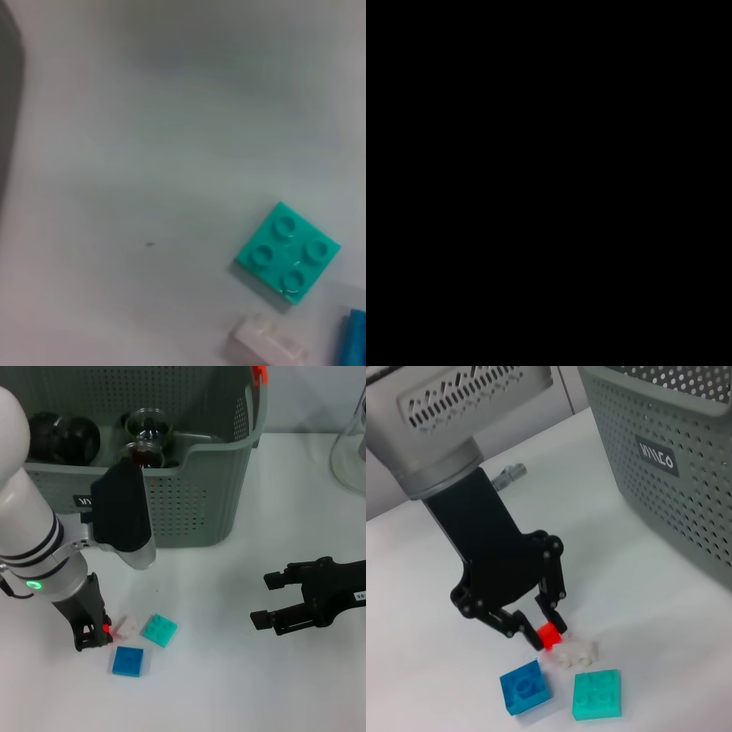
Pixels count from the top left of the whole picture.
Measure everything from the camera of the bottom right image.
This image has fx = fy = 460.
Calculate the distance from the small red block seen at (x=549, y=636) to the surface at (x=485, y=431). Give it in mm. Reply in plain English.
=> The 3D distance between the small red block seen at (x=549, y=636) and the surface at (x=485, y=431) comes to 473 mm.
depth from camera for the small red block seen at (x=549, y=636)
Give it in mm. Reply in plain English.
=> Seen from the camera, the small red block seen at (x=549, y=636) lies at a depth of 362 mm.
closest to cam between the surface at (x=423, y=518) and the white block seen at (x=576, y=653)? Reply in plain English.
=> In this photo, of the surface at (x=423, y=518) and the white block seen at (x=576, y=653), the one closer to the camera is the white block seen at (x=576, y=653).
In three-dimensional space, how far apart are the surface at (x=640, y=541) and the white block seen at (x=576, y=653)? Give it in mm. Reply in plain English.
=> The direct distance between the surface at (x=640, y=541) and the white block seen at (x=576, y=653) works out to 136 mm.
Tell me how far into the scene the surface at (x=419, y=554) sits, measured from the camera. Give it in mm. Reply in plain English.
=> The distance from the camera to the surface at (x=419, y=554) comes out to 576 mm.
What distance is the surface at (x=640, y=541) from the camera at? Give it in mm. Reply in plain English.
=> The estimated depth of the surface at (x=640, y=541) from the camera is 435 mm.
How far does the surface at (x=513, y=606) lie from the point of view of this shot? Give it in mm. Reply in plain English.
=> From where the picture was taken, the surface at (x=513, y=606) is about 430 mm away.
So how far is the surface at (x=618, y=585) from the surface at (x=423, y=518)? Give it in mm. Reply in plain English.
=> The distance from the surface at (x=618, y=585) to the surface at (x=423, y=518) is 358 mm.
